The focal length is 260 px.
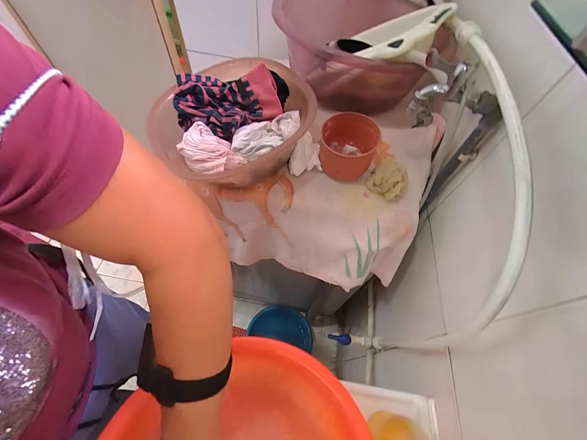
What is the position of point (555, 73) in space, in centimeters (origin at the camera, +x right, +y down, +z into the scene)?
(33.0, -18.4, 32.7)

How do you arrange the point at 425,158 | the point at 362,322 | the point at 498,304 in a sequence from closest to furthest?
the point at 498,304
the point at 425,158
the point at 362,322

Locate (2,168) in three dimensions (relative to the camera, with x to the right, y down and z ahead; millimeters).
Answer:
(-145, -26, 129)

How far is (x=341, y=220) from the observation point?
496 millimetres

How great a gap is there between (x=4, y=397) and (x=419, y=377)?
762mm

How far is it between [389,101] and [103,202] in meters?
0.607

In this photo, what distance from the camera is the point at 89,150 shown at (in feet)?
0.500

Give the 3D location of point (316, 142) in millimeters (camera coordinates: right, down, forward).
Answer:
(49, -162, 545)

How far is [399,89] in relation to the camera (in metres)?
0.544

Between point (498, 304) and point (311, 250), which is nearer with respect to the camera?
point (498, 304)

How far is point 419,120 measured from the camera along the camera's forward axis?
55.0cm

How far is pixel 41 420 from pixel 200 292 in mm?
219

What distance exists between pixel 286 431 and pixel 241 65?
68.8 cm

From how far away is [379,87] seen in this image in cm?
52.9

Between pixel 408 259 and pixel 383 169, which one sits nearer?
pixel 383 169

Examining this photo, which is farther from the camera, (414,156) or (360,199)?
(414,156)

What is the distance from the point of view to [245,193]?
1.651ft

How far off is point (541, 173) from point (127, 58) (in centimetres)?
117.9

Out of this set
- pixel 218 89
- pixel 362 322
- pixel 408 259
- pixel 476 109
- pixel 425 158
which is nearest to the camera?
pixel 476 109

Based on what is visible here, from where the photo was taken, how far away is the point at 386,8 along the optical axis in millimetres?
655

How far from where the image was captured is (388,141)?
0.569m

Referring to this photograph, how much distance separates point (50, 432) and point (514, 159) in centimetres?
57.9

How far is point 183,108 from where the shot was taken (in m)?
0.469
